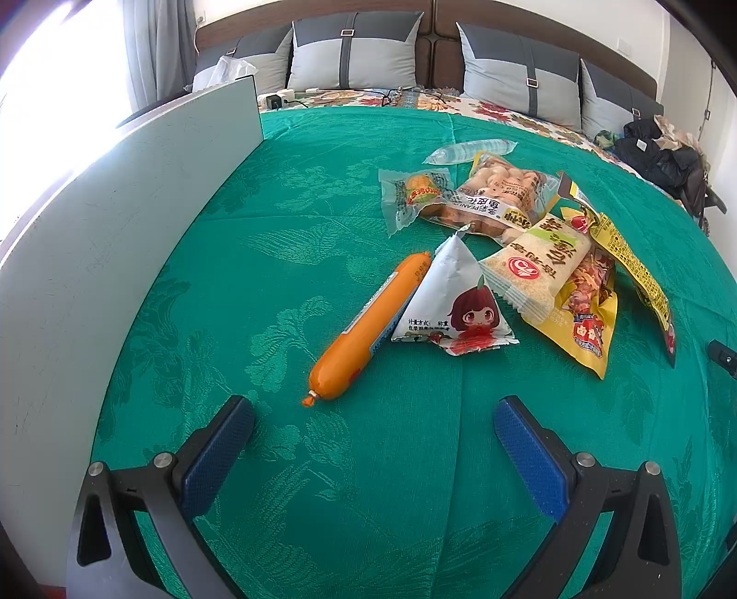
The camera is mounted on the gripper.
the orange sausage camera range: 12.1 centimeters
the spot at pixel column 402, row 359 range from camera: 12.5 centimeters
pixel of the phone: Not in this picture
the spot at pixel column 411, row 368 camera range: 12.3 centimeters
